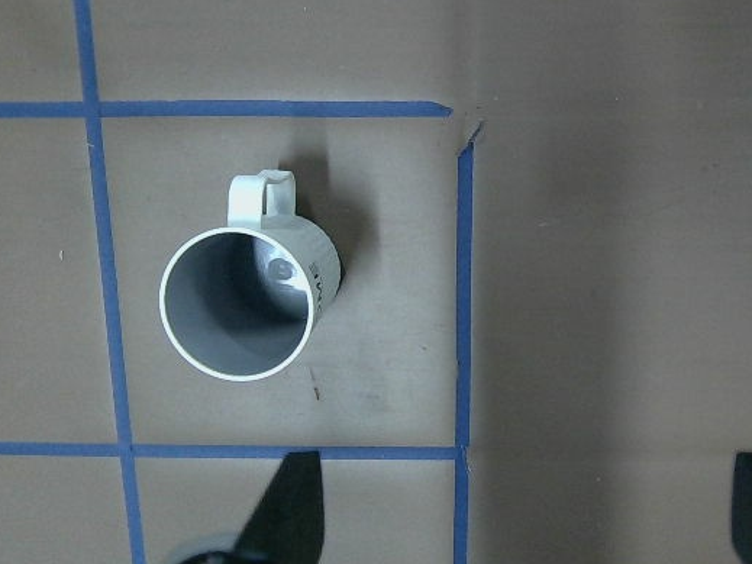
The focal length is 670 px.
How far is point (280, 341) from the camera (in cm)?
41.6
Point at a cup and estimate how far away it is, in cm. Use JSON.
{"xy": [248, 287], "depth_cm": 44.7}
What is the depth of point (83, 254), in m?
0.449
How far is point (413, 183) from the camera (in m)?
0.438
